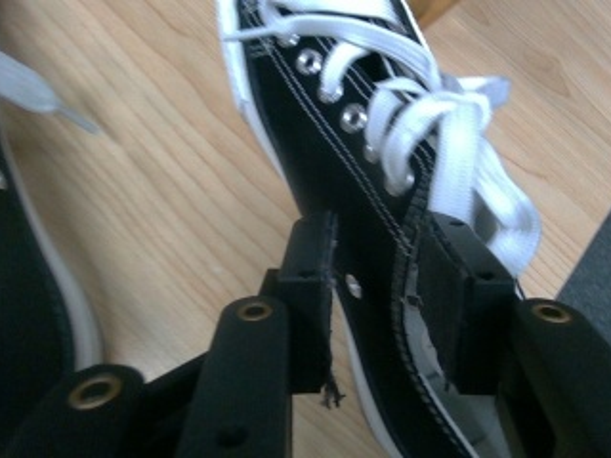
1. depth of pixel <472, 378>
0.077 m
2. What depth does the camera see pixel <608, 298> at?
1.032 m
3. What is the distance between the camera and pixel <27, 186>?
0.176 m
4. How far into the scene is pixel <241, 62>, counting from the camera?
0.169 m
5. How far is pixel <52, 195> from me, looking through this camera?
0.177 m
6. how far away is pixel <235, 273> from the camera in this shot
0.183 m
